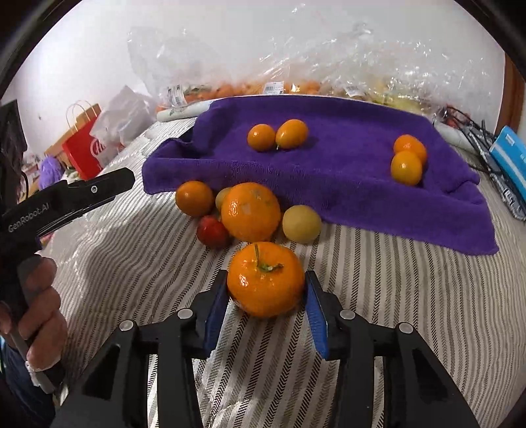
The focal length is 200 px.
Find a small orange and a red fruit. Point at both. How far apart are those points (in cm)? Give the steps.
Small orange: at (194, 198), depth: about 15.9 cm
Red fruit: at (212, 231), depth: about 13.8 cm
Difference across the image: about 3.4 cm
Depth difference = 15.9 - 13.8 = 2.1 cm
Distance = sqrt(difference across the image^2 + depth difference^2) = sqrt(3.4^2 + 2.1^2) = 4.0 cm
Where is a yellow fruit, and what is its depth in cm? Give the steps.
Location: (302, 224)
Edges: (282, 219), (321, 229)
Apparent span = sqrt((321 - 282)^2 + (229 - 219)^2) = 40 px
Real span: about 2.8 cm
Distance = focal length * real span / apparent span = 200 * 2.8 / 40 = 14.0 cm
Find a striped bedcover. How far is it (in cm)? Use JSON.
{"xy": [410, 296], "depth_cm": 10.5}
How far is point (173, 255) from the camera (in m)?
0.152
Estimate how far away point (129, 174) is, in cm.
12.9
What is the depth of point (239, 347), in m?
0.101
